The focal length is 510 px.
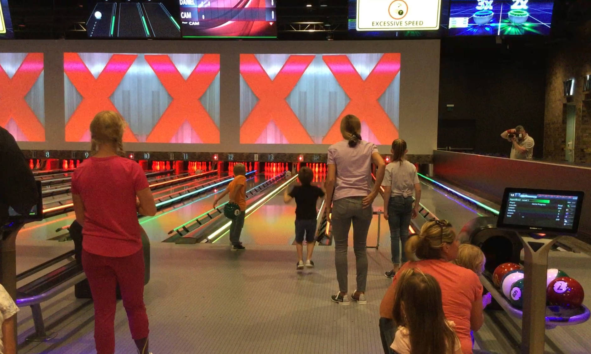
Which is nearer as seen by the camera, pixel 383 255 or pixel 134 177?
pixel 134 177

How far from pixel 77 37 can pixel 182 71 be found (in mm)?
3788

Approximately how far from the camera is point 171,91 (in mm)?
13461

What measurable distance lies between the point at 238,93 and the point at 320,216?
687 cm

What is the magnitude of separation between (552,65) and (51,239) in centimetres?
1308

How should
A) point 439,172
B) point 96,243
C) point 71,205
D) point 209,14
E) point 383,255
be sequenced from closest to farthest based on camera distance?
point 96,243 < point 383,255 < point 71,205 < point 209,14 < point 439,172

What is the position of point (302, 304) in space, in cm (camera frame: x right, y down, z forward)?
(5, 81, 327)

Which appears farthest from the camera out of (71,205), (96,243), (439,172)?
(439,172)

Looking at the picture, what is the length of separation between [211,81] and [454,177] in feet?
21.8

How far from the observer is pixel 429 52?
12.9m

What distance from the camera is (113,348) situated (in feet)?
6.89

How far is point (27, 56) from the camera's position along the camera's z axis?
1364cm

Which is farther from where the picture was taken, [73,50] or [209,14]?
[73,50]

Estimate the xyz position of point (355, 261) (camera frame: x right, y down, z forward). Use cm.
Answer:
(52, 73, 445)

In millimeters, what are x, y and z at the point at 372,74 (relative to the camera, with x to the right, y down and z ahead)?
(1961, -2615, 13078)

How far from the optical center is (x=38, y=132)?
13672mm

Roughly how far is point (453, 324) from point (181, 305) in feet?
6.61

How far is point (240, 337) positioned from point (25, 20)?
533 inches

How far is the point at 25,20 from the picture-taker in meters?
13.3

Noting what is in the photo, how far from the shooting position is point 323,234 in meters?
6.10

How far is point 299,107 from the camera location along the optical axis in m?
13.3

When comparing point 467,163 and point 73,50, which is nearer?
point 467,163

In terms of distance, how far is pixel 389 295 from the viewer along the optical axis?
1.75 m
